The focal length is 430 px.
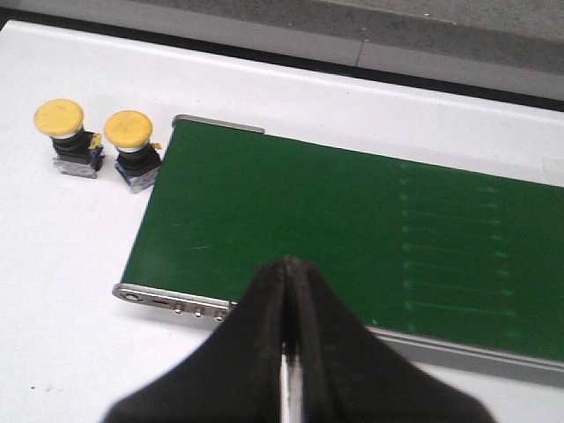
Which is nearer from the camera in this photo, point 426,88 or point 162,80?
point 162,80

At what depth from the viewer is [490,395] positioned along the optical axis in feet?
1.137

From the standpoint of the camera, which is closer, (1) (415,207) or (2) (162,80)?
(1) (415,207)

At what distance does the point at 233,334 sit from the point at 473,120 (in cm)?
48.5

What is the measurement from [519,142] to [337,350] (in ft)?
1.608

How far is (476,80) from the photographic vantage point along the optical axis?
501 millimetres

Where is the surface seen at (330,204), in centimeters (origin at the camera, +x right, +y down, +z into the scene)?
(3.8, 1.0, 34.2)

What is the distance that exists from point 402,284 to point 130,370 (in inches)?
8.32

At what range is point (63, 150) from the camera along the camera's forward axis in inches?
14.76

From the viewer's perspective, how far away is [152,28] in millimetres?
503

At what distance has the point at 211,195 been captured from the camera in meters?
0.335

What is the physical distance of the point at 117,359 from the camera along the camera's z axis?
12.97 inches

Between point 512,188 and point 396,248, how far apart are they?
124mm

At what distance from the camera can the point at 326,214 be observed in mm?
337

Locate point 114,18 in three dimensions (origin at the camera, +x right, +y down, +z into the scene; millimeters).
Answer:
(-193, -199, 498)

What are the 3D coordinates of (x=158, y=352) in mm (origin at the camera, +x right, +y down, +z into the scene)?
(-96, 123, 336)

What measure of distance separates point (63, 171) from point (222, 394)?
395 millimetres

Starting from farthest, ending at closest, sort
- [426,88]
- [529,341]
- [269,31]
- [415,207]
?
1. [426,88]
2. [269,31]
3. [415,207]
4. [529,341]

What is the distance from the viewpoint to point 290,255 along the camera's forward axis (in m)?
0.316

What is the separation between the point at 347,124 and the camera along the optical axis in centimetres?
47.3

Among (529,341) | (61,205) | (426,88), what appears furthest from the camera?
(426,88)

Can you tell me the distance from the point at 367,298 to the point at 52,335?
23.9 centimetres

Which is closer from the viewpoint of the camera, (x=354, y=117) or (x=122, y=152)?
(x=122, y=152)
